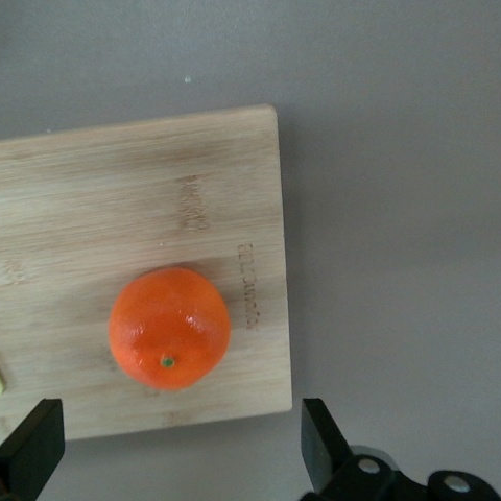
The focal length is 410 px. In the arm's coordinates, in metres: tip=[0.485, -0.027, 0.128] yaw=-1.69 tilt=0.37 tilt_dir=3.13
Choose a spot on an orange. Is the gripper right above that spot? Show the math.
Orange: pixel (169, 324)
Going straight down, the gripper lands at: (185, 307)
Offset right in the picture ~ -0.008 m
Offset up in the picture ~ -0.007 m
Picture right, in the arm's axes = (cos(yaw), sin(yaw)) = (cos(-1.69), sin(-1.69)) = (-0.119, -0.993)
Picture up, in the arm's axes = (-sin(yaw), cos(yaw)) = (0.993, -0.119)
Move = offset right * picture right + offset up * picture up = -0.008 * (-0.119, -0.993) + (-0.007) * (0.993, -0.119) = (-0.006, 0.009) m
New position = tip + move = (0.485, -0.027) + (-0.006, 0.009) = (0.479, -0.018) m
Distance to move = sqrt((-0.006)**2 + 0.009**2) = 0.011 m
Lined up (within 0.02 m)? 0.011 < 0.02, so yes
